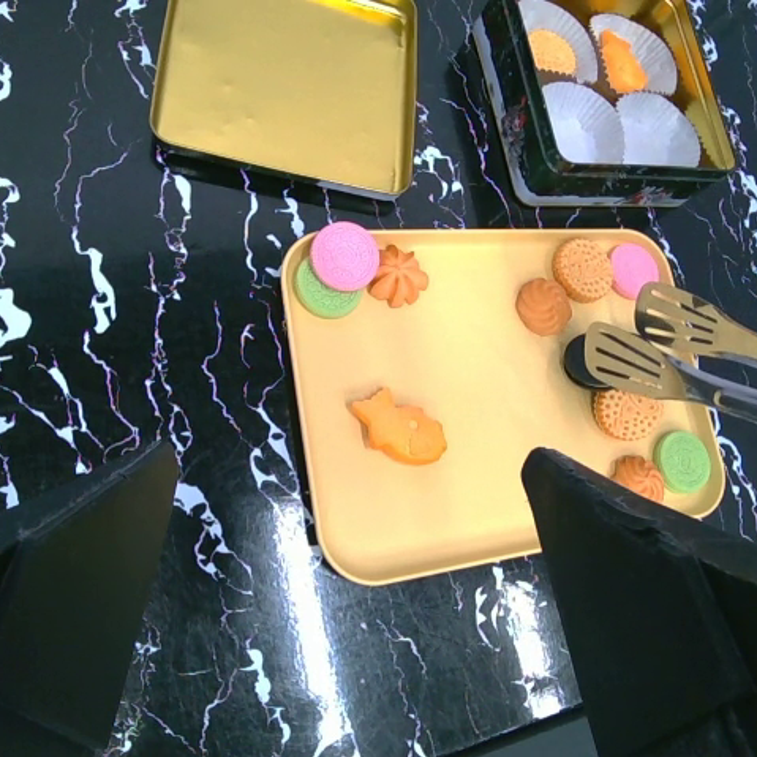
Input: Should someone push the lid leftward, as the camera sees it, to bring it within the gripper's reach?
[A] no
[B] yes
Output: A
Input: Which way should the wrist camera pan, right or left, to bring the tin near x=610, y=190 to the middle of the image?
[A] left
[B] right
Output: B
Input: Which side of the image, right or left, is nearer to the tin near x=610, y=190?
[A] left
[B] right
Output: B
